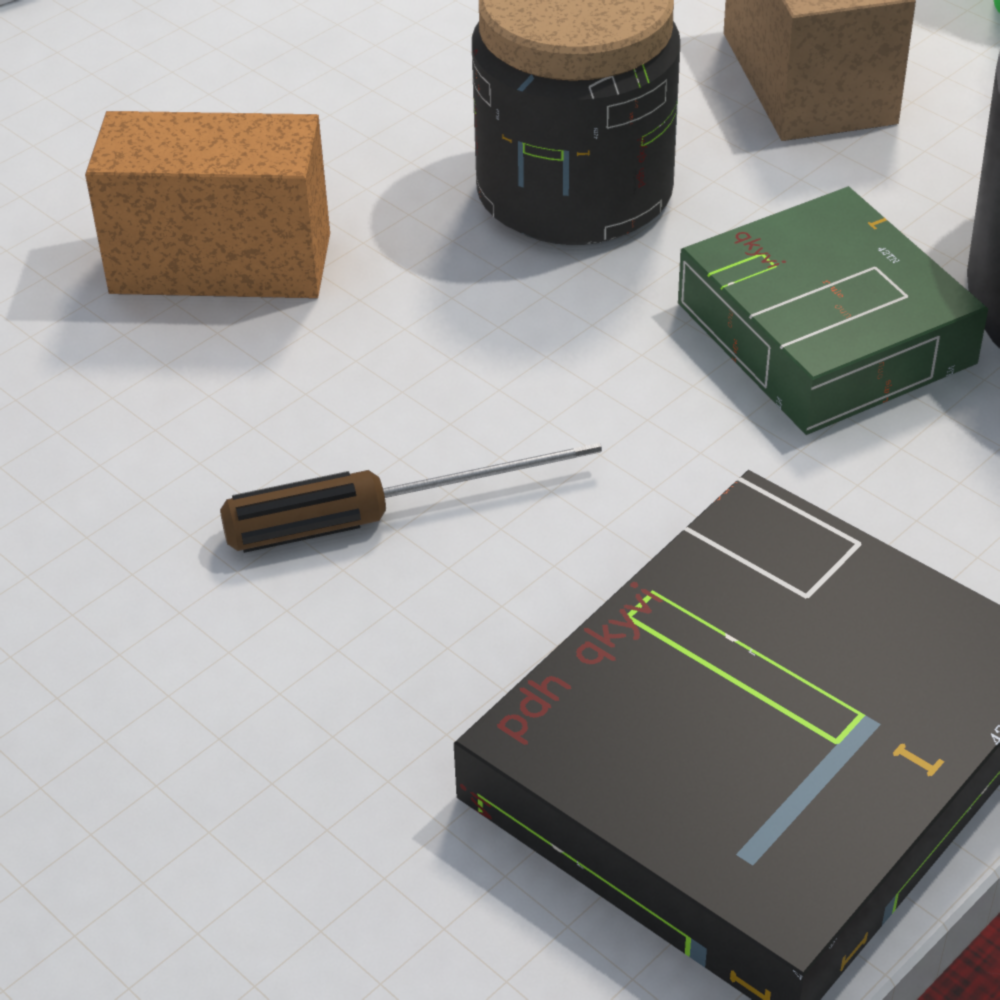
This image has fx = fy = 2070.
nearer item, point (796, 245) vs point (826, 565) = point (826, 565)
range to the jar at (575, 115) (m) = 0.791
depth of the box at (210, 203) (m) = 0.790
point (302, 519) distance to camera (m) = 0.715
